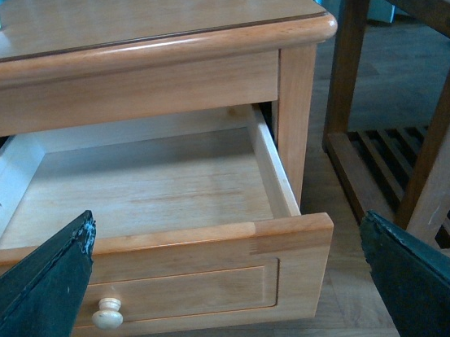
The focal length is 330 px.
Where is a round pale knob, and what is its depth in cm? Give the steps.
Pixel: (107, 314)
Edge pixels: (94, 313), (120, 313)
Span in pixels = 120 - 94 = 26 px
Real span: about 2.1 cm
Depth = focal length * real span / span in pixels = 330 * 2.1 / 26 = 26.7 cm
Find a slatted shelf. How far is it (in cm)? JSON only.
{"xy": [369, 172], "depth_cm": 73.1}
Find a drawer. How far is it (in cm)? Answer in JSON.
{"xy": [137, 190], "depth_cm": 43.3}
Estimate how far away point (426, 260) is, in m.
0.075
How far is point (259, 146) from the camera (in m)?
0.395
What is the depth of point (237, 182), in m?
0.418
